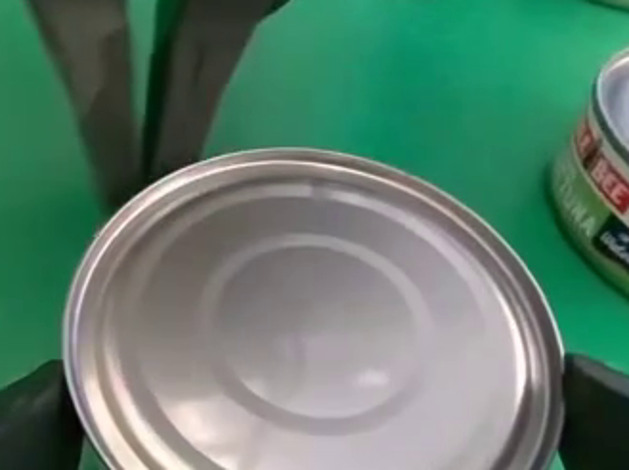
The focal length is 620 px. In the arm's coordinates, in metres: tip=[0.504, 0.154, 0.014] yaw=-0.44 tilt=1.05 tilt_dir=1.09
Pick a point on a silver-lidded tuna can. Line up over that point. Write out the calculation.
Silver-lidded tuna can: pixel (308, 362)
Spot straight below the gripper: (318, 382)
Error right in the picture ≈ -0.003 m
Error up in the picture ≈ -0.001 m
Picture right, in the arm's axes = (cos(yaw), sin(yaw)) = (cos(-0.44), sin(-0.44)) = (0.905, -0.426)
Picture up, in the arm's axes = (-sin(yaw), cos(yaw)) = (0.426, 0.905)
Move = error right * picture right + error up * picture up = -0.003 * (0.905, -0.426) + (-0.001) * (0.426, 0.905) = (-0.003, 0.000) m
Target = tip + move = (0.504, 0.154) + (-0.003, 0.000) = (0.501, 0.154) m
Length of the move = sqrt((-0.003)^2 + 0.000^2) = 0.003 m
Already lined up (within 0.02 m)? 0.003 < 0.02, so yes
